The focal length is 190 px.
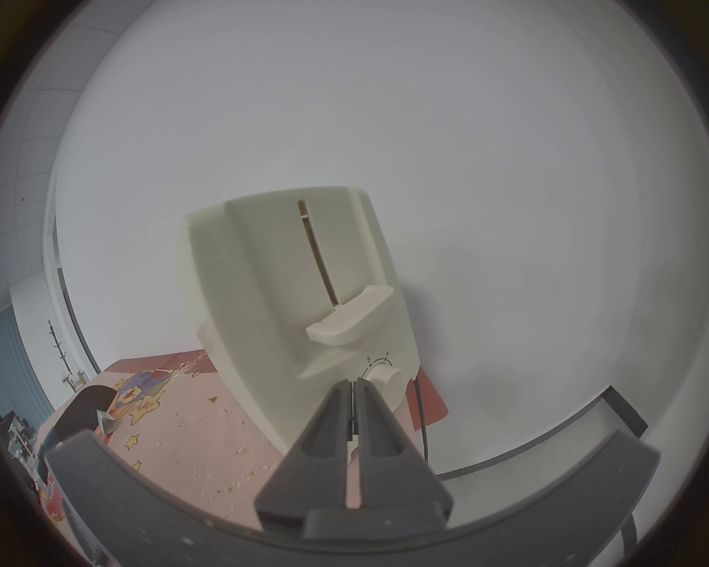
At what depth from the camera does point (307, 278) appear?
0.091 meters

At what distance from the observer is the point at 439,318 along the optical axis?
0.295 m

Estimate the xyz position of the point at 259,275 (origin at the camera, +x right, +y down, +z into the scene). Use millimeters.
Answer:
(-39, -3, 74)

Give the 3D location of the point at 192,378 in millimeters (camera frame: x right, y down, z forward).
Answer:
(-273, 161, 242)

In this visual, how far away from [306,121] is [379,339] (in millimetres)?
302

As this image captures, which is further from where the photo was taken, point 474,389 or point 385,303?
point 474,389

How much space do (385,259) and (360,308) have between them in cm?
4.9

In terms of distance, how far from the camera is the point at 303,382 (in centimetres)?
7.8

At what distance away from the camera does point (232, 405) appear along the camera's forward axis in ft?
0.553

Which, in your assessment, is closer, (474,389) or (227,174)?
(227,174)

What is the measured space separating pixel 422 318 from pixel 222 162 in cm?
42.2

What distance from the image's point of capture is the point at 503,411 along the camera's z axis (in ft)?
1.142

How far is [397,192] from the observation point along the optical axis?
0.242 metres

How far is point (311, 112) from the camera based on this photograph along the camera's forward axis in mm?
217

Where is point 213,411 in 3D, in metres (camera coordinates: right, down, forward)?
(-0.161, 0.147, 0.161)

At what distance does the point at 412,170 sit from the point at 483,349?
1.073 feet

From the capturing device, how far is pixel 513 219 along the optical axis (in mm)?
231

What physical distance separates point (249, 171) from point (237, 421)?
1.081 ft

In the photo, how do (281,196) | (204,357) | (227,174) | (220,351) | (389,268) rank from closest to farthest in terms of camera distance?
(220,351) < (281,196) < (389,268) < (227,174) < (204,357)

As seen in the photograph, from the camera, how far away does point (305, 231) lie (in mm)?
93

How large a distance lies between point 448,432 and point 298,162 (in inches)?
25.29

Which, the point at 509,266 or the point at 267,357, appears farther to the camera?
the point at 509,266

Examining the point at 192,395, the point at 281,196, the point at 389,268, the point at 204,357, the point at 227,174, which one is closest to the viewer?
the point at 281,196
